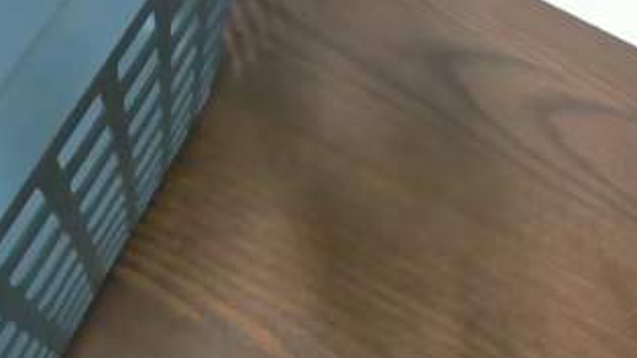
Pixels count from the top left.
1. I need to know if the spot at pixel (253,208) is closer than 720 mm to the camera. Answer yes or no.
Yes.
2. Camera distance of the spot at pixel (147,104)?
284 mm.
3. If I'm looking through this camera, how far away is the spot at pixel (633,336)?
439 mm.
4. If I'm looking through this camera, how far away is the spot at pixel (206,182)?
446 mm.
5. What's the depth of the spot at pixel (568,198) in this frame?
475 mm.
